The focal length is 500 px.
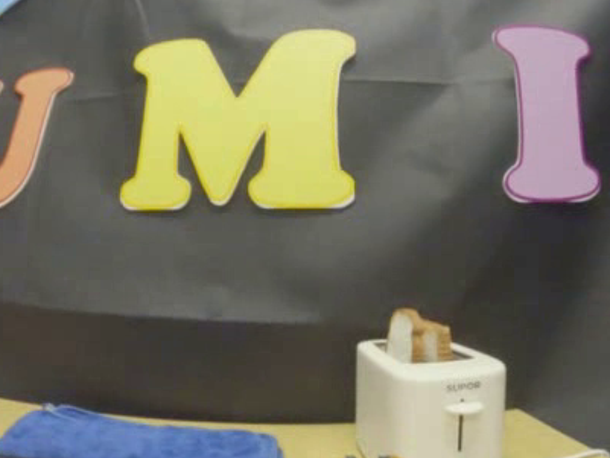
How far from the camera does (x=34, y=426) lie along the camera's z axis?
51.4cm

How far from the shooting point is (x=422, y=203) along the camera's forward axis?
626 mm

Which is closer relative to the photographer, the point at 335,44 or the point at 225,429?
the point at 225,429

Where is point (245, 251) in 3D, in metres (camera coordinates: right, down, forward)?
(-0.080, 0.034, 0.656)

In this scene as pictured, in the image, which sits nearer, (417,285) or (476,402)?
(476,402)

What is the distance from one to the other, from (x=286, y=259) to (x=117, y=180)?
0.29 m

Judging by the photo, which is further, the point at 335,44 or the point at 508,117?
the point at 335,44

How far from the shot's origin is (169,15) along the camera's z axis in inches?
29.56

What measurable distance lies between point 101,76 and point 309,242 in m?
0.48

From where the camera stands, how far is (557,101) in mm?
586

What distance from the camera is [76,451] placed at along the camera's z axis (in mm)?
467

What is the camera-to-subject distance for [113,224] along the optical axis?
0.68 metres

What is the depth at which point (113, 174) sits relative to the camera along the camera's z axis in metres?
0.69

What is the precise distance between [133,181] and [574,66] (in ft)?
2.18

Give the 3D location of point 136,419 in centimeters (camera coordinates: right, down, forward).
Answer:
(-26.1, 31.6, 65.4)

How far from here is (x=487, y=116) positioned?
2.020 ft

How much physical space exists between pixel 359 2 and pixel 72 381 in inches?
31.55

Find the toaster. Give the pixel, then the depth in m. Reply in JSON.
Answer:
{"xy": [429, 411], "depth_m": 0.405}
